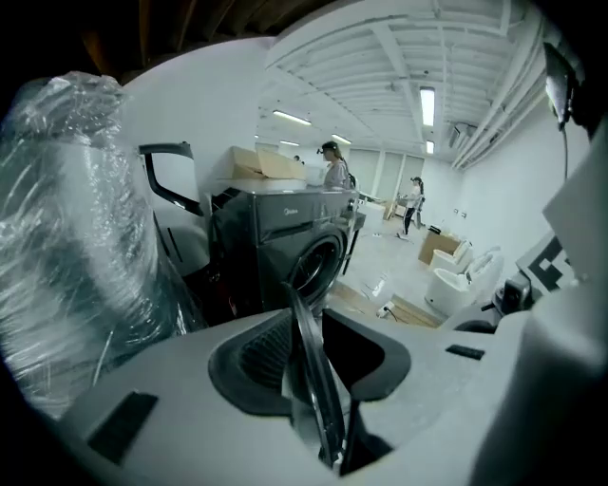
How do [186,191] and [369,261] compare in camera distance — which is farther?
[369,261]

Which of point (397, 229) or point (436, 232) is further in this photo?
point (397, 229)

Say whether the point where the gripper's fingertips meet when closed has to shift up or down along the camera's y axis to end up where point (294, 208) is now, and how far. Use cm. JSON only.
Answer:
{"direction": "up", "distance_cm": 14.2}

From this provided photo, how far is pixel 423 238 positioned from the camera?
11.542ft

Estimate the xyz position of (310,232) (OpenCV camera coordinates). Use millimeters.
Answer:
(14, -27, 477)

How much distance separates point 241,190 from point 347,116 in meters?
4.21

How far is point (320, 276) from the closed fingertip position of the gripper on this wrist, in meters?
0.74

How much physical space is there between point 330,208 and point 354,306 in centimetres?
89.4

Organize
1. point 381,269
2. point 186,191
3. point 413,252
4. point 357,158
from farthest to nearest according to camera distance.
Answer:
point 357,158
point 413,252
point 381,269
point 186,191

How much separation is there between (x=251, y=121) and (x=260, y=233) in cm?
155.0

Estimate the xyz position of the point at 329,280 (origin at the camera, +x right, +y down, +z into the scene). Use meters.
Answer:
(0.138, 0.241, 0.827)

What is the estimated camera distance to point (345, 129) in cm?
391.9

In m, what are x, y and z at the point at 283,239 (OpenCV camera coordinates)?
(-0.065, -0.001, 0.410)

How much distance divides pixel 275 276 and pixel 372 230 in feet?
11.68

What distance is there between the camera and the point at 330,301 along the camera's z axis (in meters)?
1.07

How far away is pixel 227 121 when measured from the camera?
1004 millimetres

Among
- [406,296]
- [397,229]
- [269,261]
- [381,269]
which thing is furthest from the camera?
[397,229]

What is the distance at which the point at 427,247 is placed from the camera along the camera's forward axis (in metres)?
2.28

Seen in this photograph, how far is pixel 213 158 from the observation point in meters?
1.09

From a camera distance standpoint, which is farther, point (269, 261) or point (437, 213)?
point (437, 213)

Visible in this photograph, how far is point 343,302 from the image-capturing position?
42.47 inches

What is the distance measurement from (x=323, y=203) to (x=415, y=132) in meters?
4.39

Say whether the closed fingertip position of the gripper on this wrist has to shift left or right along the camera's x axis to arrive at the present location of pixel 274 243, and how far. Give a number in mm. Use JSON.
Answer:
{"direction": "left", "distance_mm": 97}

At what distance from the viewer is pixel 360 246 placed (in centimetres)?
261.4

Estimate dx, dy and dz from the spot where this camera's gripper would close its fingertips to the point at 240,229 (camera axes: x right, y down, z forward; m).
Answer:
(-0.197, -0.085, 0.282)

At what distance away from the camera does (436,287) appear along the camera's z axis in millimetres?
1325

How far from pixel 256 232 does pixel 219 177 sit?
128.1 centimetres
